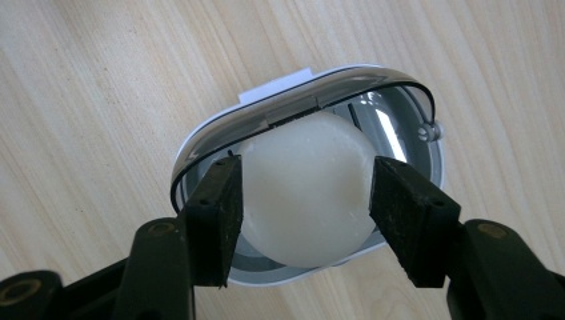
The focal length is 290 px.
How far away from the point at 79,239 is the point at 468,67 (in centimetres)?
27.4

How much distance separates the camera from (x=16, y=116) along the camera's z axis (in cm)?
17.4

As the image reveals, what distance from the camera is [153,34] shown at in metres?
0.173

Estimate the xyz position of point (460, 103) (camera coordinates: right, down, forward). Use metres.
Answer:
(0.117, -0.037, 0.188)

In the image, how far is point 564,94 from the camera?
0.628 feet

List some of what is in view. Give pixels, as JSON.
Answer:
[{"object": "white ball", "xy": [303, 194]}, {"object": "clear lid", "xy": [300, 100]}]

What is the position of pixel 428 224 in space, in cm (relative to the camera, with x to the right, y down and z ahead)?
(3.6, 1.6, 7.1)

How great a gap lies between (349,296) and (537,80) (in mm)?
191

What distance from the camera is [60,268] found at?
0.614 ft

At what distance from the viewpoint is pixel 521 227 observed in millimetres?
202

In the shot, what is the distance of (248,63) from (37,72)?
12.5 cm

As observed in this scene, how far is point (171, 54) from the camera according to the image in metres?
0.175

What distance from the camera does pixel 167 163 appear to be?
0.183 m

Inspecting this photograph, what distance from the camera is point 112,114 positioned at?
0.177 m

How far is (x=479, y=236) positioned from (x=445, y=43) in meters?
0.160
